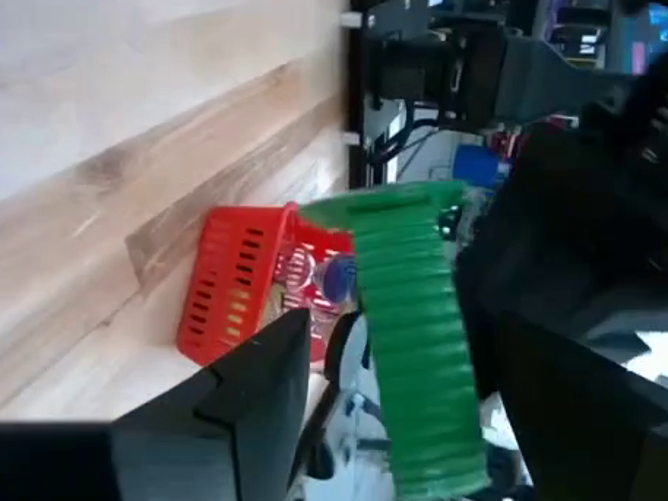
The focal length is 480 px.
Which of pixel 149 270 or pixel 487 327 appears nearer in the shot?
pixel 487 327

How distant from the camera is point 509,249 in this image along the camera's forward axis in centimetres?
11.8

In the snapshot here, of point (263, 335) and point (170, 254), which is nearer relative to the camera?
point (263, 335)

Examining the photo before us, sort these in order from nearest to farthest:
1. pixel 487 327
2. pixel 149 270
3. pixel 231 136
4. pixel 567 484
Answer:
1. pixel 567 484
2. pixel 487 327
3. pixel 149 270
4. pixel 231 136

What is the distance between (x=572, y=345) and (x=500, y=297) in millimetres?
33

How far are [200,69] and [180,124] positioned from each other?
33mm

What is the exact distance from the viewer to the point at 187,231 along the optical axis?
27.6cm

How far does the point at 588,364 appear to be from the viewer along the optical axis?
0.07 meters

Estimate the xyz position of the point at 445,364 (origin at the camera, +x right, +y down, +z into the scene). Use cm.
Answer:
(2.0, 2.1, 8.6)

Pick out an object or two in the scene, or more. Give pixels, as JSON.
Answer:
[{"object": "green ring", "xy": [417, 333]}]

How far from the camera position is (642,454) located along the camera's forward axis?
5.6cm

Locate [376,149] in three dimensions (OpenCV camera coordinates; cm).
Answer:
(4.5, -10.6, 49.8)

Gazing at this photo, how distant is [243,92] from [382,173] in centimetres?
26.5

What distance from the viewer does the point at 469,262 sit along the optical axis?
0.12 m

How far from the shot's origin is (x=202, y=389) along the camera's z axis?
0.07m

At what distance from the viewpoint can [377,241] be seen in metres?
0.09

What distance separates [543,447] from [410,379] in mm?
26

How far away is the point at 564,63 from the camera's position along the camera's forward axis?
374 millimetres
